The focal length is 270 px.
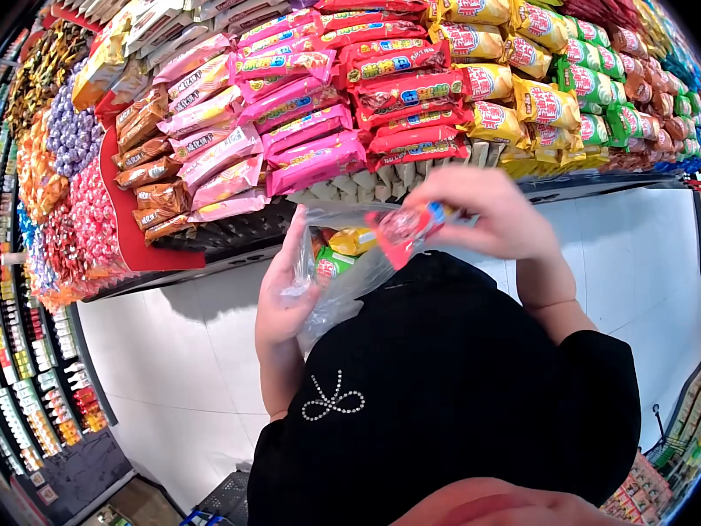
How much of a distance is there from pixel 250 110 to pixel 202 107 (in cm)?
7.4

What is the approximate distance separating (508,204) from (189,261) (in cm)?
56.0

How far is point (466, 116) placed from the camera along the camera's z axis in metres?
0.270

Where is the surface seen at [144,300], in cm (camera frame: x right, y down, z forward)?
(-163.0, 28.5, 165.8)

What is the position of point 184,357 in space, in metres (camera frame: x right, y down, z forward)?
(-1.202, 0.676, 1.588)

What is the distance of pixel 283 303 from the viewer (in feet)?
0.829

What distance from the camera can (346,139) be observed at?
0.294 meters

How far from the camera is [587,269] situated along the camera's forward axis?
120.8cm

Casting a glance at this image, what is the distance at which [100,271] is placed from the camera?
1.542 feet

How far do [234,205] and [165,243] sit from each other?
185 mm

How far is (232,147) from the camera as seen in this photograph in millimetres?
286

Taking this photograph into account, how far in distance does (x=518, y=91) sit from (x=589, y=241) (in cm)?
162.2

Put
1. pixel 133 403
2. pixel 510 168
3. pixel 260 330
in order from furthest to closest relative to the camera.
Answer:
pixel 133 403, pixel 510 168, pixel 260 330

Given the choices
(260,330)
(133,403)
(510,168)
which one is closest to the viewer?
(260,330)

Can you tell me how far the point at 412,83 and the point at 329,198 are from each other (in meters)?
0.208

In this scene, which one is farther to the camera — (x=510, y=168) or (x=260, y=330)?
(x=510, y=168)

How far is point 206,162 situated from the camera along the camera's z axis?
0.972 ft

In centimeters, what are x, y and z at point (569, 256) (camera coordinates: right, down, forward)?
(140.9, -5.0, 130.1)

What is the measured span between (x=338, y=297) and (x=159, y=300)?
76.99 inches

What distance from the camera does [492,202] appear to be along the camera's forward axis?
165 mm

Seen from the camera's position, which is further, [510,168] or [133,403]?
[133,403]

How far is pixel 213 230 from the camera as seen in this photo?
1.356 feet
